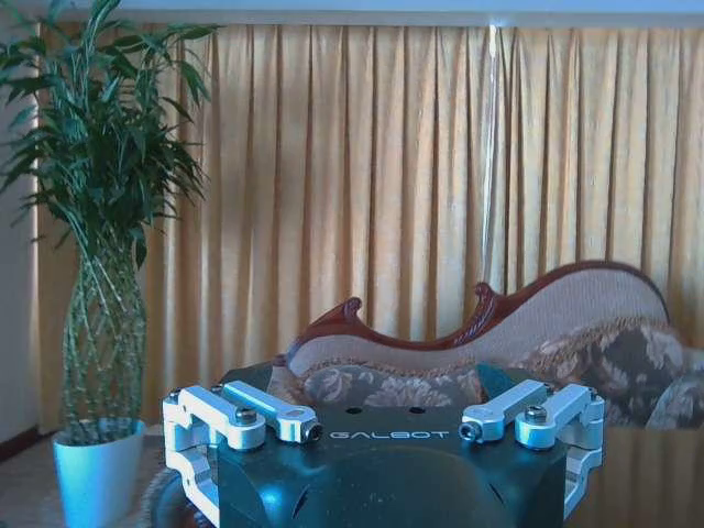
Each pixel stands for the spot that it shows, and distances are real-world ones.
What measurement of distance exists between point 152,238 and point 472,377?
1878mm

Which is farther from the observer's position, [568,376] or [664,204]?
[664,204]

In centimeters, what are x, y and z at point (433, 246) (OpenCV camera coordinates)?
(44.6, -13.1, 243.5)

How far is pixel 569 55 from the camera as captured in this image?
242.5cm

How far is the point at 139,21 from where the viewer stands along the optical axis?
231.7 centimetres

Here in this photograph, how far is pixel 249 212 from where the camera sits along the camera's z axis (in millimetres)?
2452

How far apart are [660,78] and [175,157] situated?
261.9 centimetres

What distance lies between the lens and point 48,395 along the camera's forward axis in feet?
8.113

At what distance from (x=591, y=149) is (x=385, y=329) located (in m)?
1.546

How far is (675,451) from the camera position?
0.612 m

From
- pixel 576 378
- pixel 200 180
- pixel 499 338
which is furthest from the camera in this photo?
pixel 200 180

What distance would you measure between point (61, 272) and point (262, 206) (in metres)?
1.209

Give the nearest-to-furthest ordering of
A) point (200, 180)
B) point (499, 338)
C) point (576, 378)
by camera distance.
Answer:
1. point (576, 378)
2. point (499, 338)
3. point (200, 180)

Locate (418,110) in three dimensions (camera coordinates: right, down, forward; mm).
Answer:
(358, -893, 2415)

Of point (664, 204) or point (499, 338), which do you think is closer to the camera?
point (499, 338)

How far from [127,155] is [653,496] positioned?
187.7 cm

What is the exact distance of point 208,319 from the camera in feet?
8.058

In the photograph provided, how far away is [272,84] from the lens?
2.423 meters

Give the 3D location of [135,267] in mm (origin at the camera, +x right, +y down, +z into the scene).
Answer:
(-1019, -12, 2013)

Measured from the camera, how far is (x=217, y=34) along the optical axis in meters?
2.345

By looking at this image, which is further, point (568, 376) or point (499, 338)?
point (499, 338)

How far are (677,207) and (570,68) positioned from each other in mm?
992

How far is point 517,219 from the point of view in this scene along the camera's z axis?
2.441 metres
